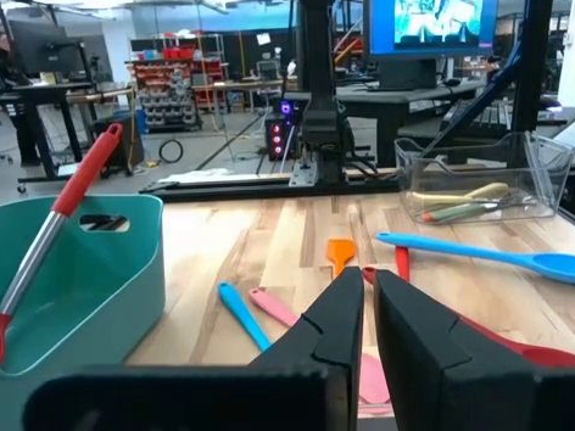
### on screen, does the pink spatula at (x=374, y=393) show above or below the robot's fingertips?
In the picture, the pink spatula at (x=374, y=393) is below the robot's fingertips.

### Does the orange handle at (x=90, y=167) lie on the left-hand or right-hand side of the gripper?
From what I can see, left.

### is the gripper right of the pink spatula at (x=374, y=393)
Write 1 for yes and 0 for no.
0

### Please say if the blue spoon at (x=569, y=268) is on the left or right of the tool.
Going by the photo, right.

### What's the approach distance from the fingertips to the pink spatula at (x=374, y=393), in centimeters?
Approximately 15.7 centimeters.

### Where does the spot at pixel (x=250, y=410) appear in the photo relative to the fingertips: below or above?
In the photo, the spot at pixel (x=250, y=410) is below the fingertips.

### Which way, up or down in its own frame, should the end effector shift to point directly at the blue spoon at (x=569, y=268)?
Move the gripper down.

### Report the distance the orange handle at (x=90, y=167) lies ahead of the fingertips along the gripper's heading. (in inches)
12.0 inches in the pointing direction.

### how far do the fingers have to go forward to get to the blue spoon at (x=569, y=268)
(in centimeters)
31.9 centimeters more.

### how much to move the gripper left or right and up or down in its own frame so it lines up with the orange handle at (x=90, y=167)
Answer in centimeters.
You'd move 26.3 centimeters left and 3.8 centimeters down.

